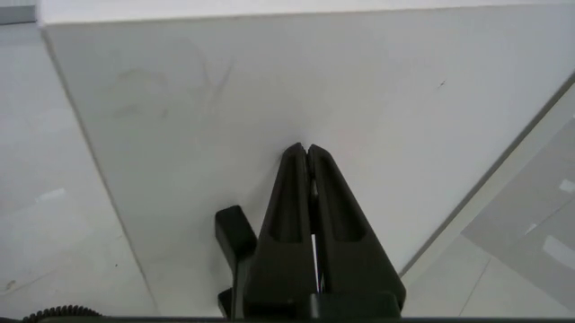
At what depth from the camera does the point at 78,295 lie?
655 mm

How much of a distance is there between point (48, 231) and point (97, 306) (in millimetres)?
229

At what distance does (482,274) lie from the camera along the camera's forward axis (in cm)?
85.9

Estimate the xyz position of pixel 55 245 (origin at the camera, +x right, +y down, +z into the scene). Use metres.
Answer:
(-0.556, 0.196, 0.703)

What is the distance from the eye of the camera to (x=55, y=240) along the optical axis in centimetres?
71.0

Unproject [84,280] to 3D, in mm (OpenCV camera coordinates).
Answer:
(-474, 276, 689)

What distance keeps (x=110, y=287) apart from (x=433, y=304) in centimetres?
83.9

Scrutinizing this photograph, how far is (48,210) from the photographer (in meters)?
0.74

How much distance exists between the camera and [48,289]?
64.0 cm

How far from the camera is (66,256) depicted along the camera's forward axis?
0.70 metres

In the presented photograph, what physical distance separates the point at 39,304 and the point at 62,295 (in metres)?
0.04

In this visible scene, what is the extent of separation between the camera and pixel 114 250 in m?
0.76

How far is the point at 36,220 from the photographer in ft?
2.35

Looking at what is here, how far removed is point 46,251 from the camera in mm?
686

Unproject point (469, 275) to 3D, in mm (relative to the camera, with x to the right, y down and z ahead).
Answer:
(545, 330, 854)

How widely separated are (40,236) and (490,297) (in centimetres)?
118.4
